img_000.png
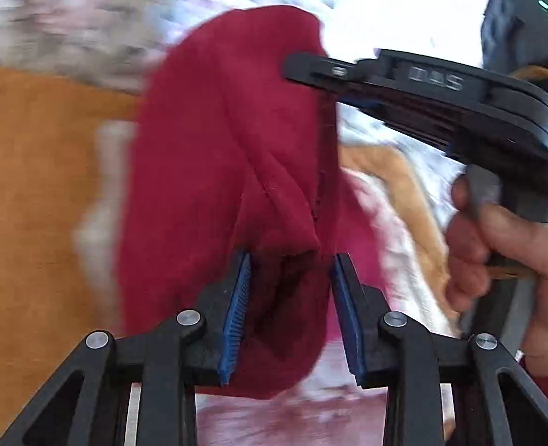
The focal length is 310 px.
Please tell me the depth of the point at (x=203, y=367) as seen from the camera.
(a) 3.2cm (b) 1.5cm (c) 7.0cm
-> c
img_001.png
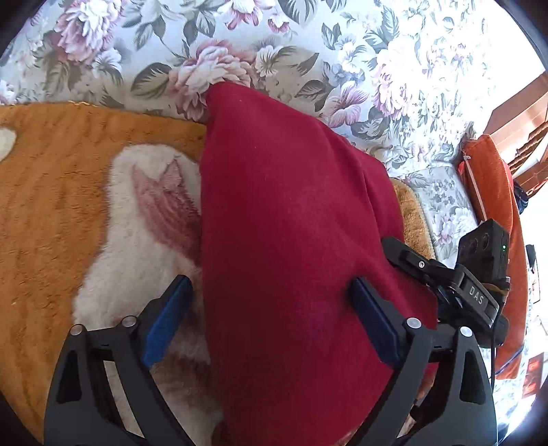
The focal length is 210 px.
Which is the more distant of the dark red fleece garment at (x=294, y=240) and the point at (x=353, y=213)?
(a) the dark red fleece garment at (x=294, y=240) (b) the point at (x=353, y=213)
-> b
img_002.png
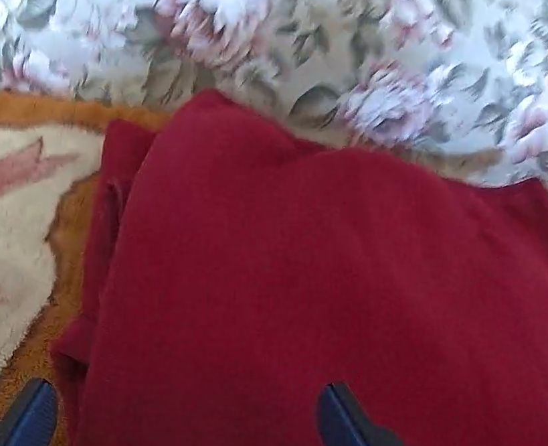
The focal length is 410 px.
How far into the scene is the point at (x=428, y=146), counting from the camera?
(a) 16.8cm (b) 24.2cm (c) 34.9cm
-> c
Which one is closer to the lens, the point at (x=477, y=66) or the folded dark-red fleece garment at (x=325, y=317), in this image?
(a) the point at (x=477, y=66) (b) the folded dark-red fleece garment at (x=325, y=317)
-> b
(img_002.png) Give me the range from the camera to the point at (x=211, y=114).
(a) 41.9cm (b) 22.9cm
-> b
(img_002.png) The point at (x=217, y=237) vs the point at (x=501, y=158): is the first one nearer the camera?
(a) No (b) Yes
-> b
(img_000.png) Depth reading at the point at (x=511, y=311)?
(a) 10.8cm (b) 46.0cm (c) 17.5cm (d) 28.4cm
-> a
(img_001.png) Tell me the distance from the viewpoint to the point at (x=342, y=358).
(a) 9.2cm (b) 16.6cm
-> a
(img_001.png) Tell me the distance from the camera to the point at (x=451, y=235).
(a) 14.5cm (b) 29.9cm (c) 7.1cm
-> b
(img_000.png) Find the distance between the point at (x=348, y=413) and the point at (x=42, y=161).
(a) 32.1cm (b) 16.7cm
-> a
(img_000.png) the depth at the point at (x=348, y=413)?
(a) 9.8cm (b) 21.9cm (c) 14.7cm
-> b
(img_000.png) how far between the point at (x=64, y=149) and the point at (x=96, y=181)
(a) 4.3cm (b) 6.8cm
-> a
